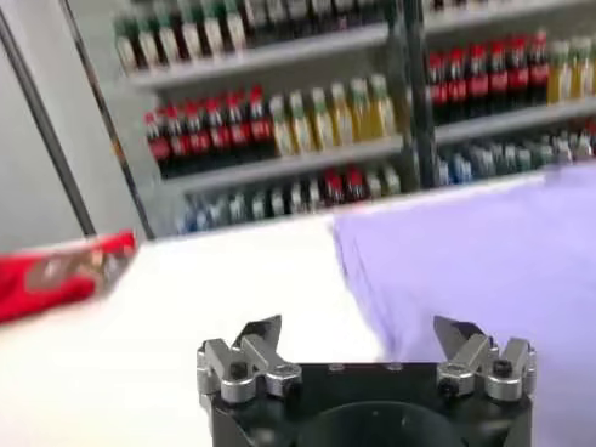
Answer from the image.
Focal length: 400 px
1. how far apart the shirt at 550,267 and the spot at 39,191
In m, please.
2.45 m
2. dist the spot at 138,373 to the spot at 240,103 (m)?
1.09 m
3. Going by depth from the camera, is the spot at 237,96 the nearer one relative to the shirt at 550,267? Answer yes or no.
No
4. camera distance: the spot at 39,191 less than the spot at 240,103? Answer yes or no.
No
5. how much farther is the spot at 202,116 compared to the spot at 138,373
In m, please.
0.97 m
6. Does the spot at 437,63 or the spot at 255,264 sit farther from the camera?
The spot at 437,63
